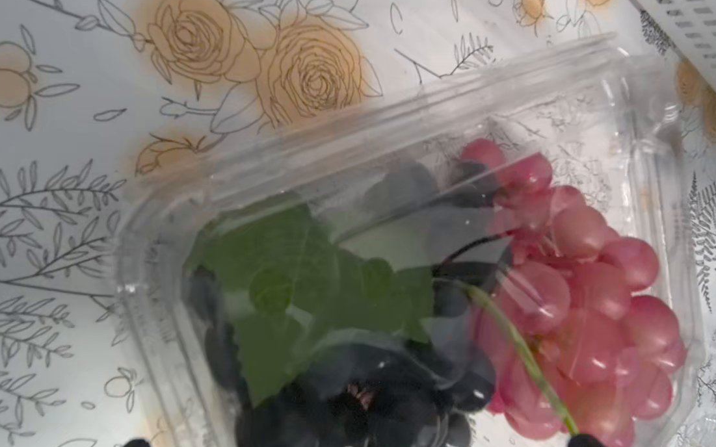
Query: Farther one, the point at (383, 84) or the point at (262, 65)? Use a full sentence.
Result: Of the pair the point at (383, 84) and the point at (262, 65), the one farther out is the point at (383, 84).
Query: Give me the range from the camera to the point at (68, 132). [cm] Use a full sentence.
Result: The camera sees the point at (68, 132) at a depth of 12.4 cm.
Query: What's the distance to the point at (652, 340) from the camera position? [cm] Use a full sentence.
Result: The distance between the lens and the point at (652, 340) is 14.0 cm.
Query: how far apart the point at (48, 214) and the point at (262, 65)
[cm] Use a full sentence.
Result: Measured in 3D, the distance from the point at (48, 214) to the point at (262, 65) is 7.8 cm.
Query: what depth is the point at (305, 138) at
[cm] Tell me briefly.
Result: The depth of the point at (305, 138) is 15.9 cm.
Query: What is the depth value of the point at (48, 214)? [cm] Use a full sentence.
Result: The point at (48, 214) appears at a camera distance of 12.4 cm.
Query: I want to know how far the point at (67, 183) is from the camera. [cm] Tell me briefly.
Result: The depth of the point at (67, 183) is 12.5 cm.
Query: How much distance lies between the point at (67, 183) and the point at (68, 132), point to point? [cm] Use a full sentence.
Result: The distance of the point at (67, 183) from the point at (68, 132) is about 1.4 cm.
